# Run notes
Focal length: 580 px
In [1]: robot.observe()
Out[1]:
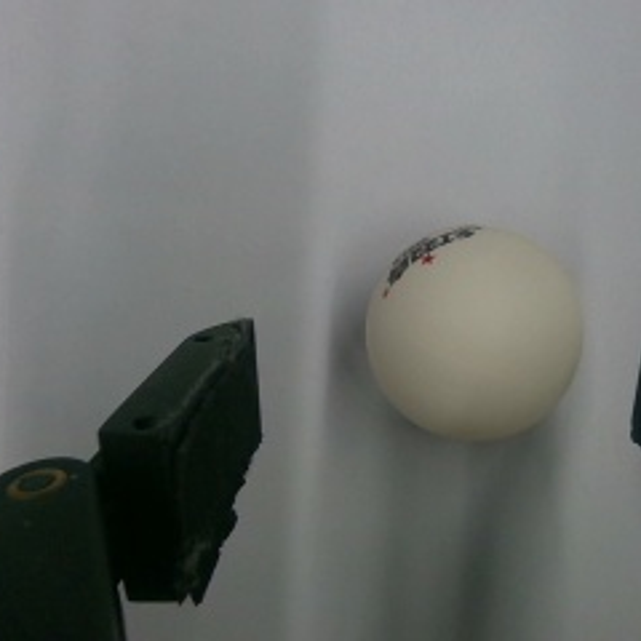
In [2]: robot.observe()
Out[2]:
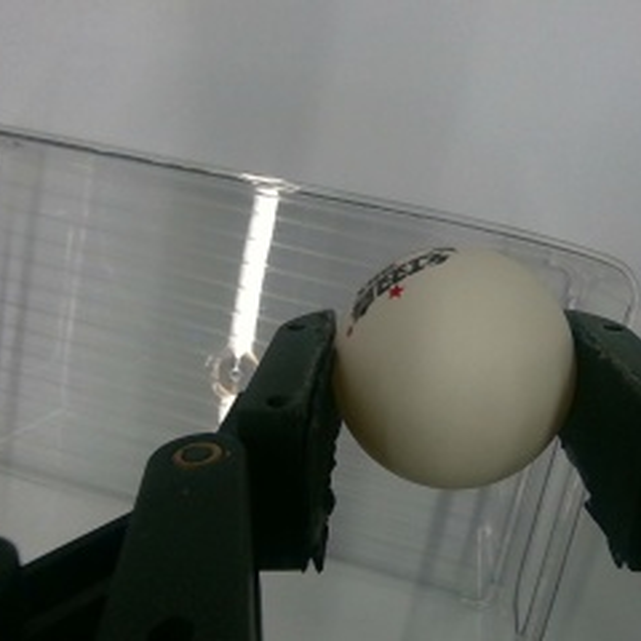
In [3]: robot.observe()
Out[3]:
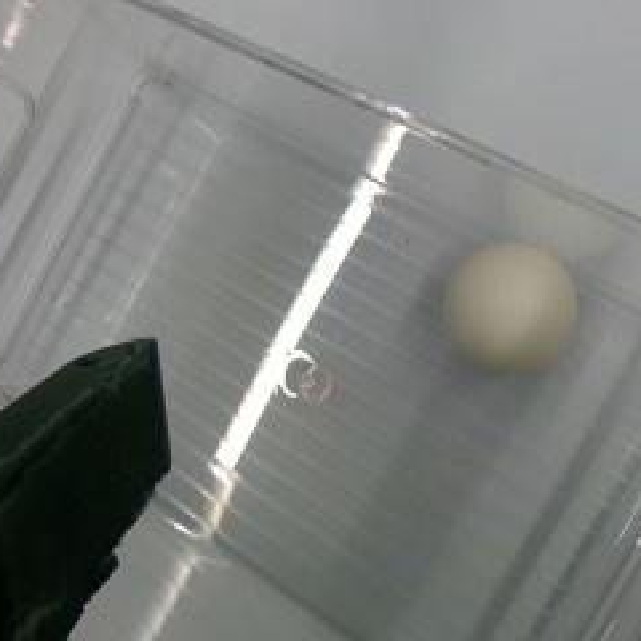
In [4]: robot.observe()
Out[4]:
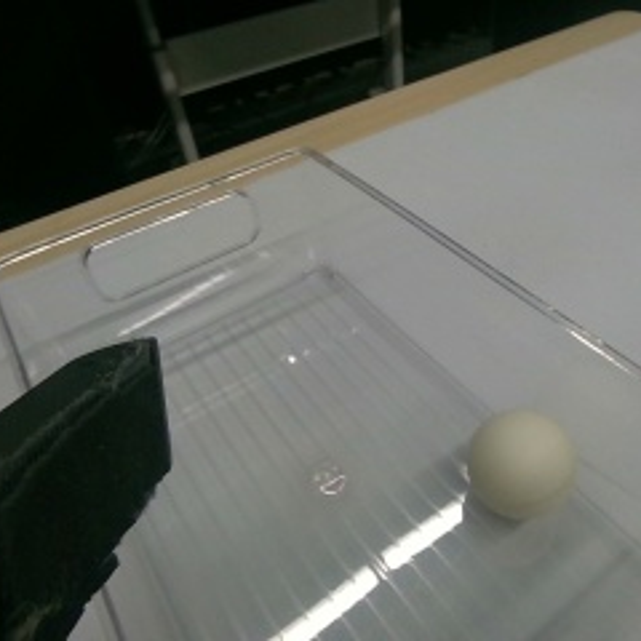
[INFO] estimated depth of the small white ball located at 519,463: 210 millimetres
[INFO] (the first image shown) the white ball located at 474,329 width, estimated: 37 millimetres
